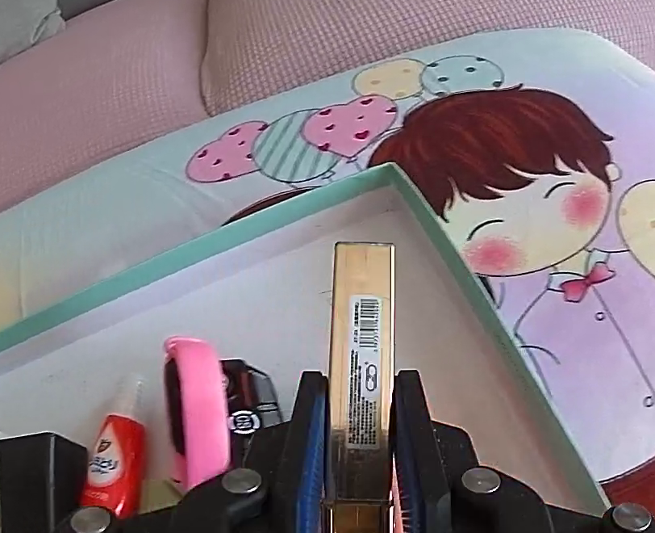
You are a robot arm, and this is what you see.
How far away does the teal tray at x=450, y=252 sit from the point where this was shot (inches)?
Its depth is about 8.2 in.
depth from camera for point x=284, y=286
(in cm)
I'd estimate 24.7 cm.
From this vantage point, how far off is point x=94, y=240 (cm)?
About 30.9 cm.
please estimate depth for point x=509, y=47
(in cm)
About 33.5 cm from the camera.
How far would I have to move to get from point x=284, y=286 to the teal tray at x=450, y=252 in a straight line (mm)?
Roughly 85 mm.
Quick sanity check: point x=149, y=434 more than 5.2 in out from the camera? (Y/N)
Y
